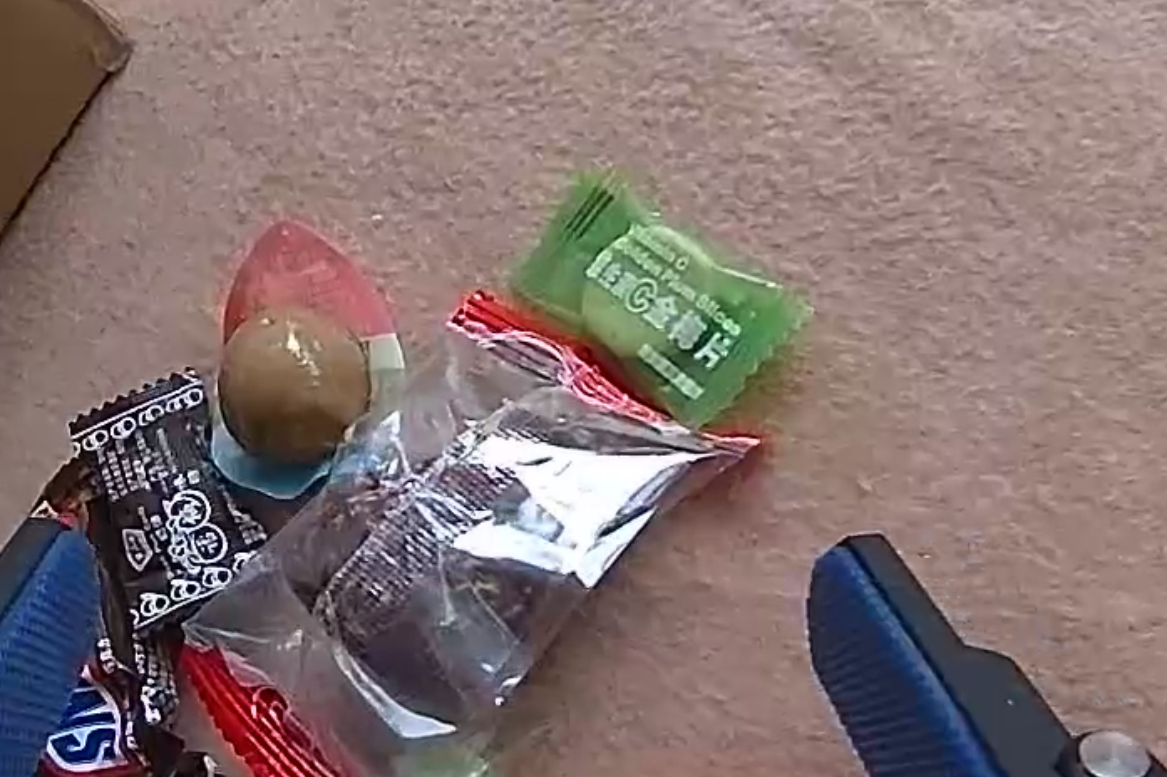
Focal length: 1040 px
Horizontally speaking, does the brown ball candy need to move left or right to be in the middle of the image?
Right.
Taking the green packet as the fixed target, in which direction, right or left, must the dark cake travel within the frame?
Right.
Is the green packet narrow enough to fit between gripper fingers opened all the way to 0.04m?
Yes.
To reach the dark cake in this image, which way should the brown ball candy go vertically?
Down.
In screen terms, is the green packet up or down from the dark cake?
Up.
